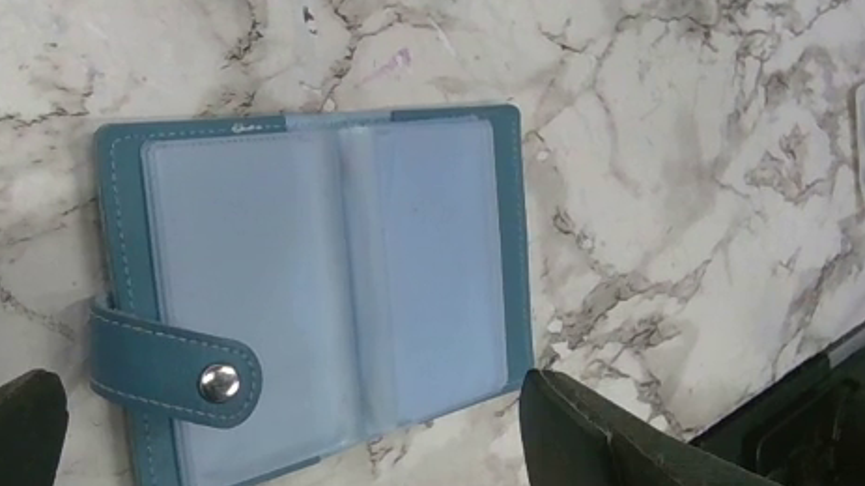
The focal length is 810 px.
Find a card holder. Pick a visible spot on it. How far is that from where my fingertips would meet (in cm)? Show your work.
Where the fingertips would meet: at (295, 388), depth ≈ 14.9 cm
Card holder: at (329, 296), depth ≈ 24.2 cm
Forward = object depth - fingertip depth = 24.2 - 14.9 = 9.3 cm
Right of the fingertips ≈ 0.6 cm
Down from the fingertips ≈ -1.6 cm
Total distance = sqrt(forward^2 + right^2 + down^2) = sqrt(9.3^2 + 0.6^2 + (-1.6)^2) = 9.5 cm
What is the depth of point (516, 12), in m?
0.297
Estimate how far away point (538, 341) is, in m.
0.316
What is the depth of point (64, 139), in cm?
20.2
